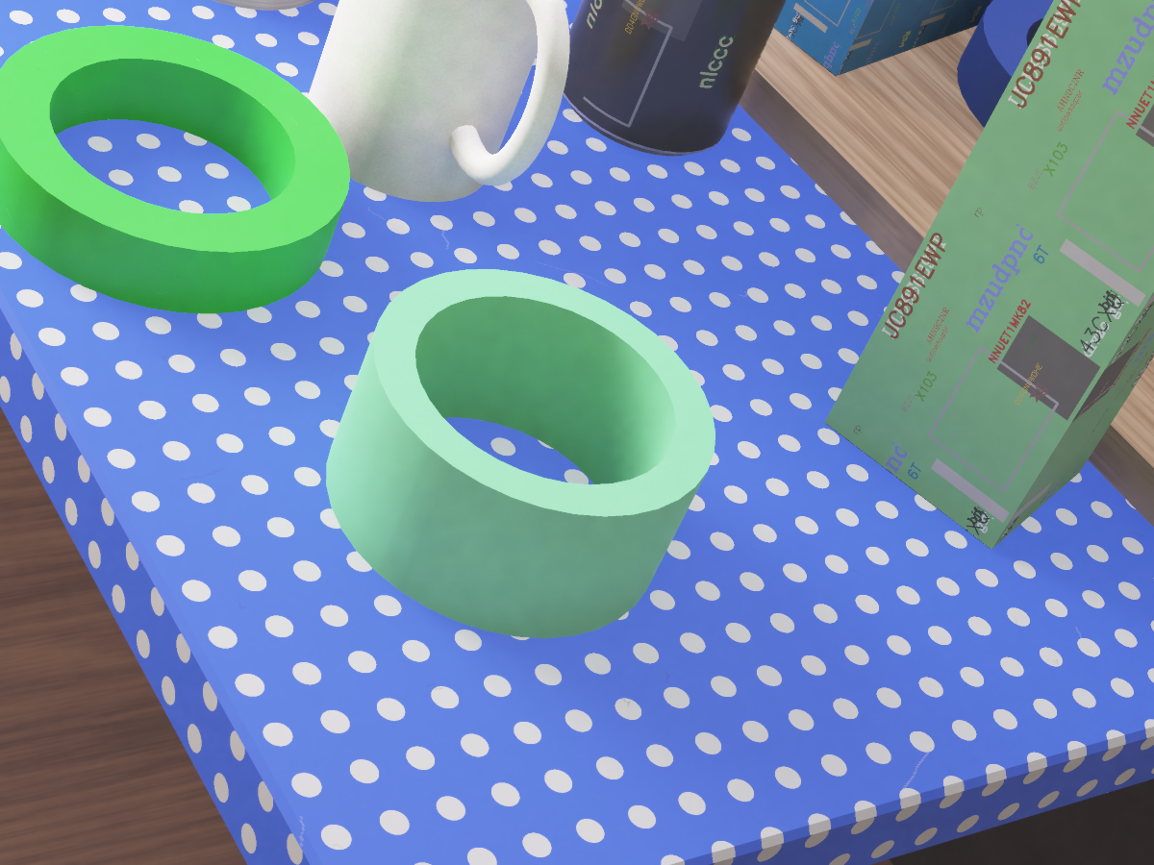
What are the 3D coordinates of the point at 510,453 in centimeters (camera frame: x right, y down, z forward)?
(-2.0, 0.6, 73.3)

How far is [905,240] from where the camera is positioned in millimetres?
877

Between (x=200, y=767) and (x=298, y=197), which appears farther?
(x=298, y=197)

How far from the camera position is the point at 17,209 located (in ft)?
2.37

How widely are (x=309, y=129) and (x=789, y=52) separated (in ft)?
0.76

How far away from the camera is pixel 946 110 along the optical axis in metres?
0.94

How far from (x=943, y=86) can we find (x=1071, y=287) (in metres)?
0.25

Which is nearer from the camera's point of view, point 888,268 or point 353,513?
point 353,513

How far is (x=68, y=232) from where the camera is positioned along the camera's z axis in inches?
28.11

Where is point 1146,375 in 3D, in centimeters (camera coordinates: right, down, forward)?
(19.6, -2.0, 85.3)

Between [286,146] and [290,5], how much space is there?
11.5cm

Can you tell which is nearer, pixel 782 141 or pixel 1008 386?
pixel 1008 386

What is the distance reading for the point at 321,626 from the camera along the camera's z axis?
0.65m

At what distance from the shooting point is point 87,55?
0.77 metres

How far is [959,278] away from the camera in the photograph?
0.75 meters

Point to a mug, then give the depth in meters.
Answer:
[440,90], 0.783 meters

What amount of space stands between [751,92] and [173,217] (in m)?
0.28

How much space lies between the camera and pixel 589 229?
0.83 meters
